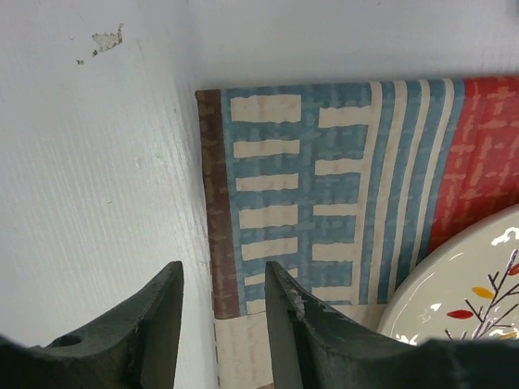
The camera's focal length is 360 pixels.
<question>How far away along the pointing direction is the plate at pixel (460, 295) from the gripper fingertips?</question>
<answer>1.4 cm</answer>
